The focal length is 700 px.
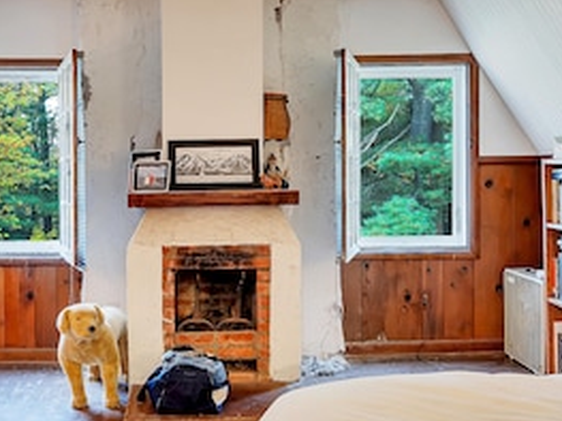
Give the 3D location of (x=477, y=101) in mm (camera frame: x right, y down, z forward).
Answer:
(1330, -759, 4983)

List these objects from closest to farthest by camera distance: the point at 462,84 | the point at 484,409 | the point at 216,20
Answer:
1. the point at 484,409
2. the point at 216,20
3. the point at 462,84

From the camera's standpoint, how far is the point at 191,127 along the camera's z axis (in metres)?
4.11

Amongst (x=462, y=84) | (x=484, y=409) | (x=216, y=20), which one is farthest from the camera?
(x=462, y=84)

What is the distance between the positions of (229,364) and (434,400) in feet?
8.83

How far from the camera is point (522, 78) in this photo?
4566 millimetres

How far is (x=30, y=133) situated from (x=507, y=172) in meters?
3.33

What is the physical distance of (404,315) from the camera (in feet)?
16.4

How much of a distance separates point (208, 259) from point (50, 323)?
139cm

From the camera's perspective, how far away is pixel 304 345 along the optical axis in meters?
4.80

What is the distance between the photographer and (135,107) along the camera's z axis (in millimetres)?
4595

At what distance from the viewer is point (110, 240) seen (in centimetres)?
463

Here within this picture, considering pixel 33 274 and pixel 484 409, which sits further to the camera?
pixel 33 274

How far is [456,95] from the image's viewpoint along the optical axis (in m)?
5.05

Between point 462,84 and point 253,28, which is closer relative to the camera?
point 253,28

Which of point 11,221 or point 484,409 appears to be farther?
point 11,221

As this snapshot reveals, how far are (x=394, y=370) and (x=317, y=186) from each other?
1.29 metres

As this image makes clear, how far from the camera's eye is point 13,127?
15.3ft

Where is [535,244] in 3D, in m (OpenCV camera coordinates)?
(1.74, 0.23, 5.12)

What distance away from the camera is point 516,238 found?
5.09 m

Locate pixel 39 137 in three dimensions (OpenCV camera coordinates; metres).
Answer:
(-1.70, -0.51, 4.71)

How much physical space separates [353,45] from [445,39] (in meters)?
0.63

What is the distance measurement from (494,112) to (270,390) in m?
2.52
